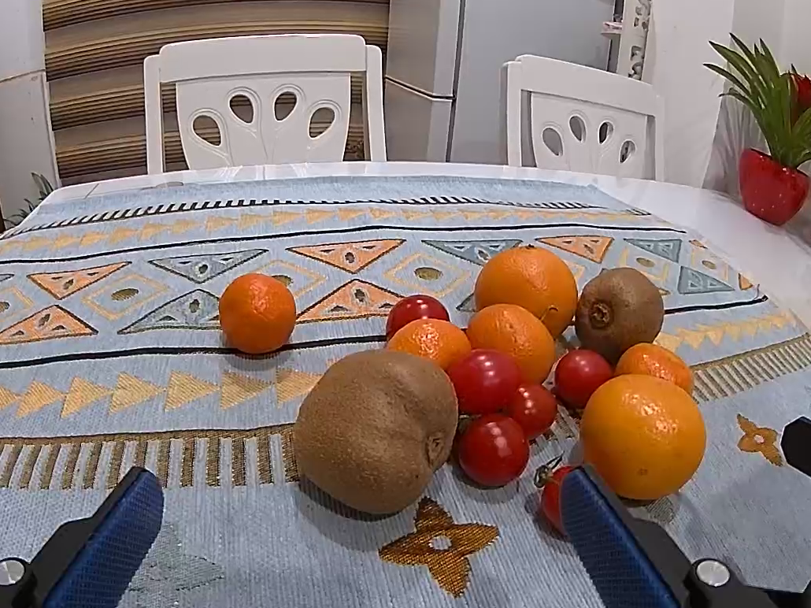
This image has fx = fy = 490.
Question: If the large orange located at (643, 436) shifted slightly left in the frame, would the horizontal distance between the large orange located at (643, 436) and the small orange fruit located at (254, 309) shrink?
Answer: Yes

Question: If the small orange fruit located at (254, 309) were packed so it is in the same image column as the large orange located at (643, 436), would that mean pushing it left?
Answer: No

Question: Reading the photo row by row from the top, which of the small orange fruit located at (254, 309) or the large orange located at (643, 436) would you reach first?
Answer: The small orange fruit

